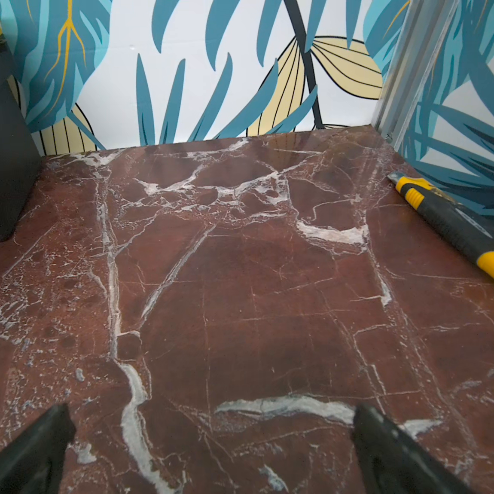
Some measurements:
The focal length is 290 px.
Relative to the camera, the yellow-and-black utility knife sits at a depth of 23.3 cm.
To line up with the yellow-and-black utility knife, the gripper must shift right.
